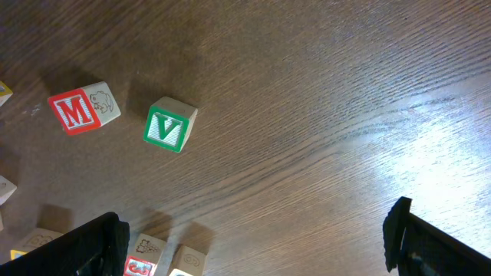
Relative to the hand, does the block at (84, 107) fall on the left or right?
Relative to the gripper, the block at (84, 107) is on the left.
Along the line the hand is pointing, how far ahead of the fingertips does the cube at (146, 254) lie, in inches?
The axial distance from the jaws to the cube at (146, 254) is 4.1 inches.
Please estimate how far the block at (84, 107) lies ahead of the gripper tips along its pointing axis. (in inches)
In the gripper's forward direction, the gap from the tips to the block at (84, 107) measures 3.8 inches.
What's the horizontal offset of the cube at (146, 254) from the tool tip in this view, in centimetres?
I need to move sideways to line up with the cube at (146, 254), and the move is 9.8 centimetres to the left.
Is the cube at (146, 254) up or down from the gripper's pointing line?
In the gripper frame, the vertical direction toward the cube at (146, 254) is down.
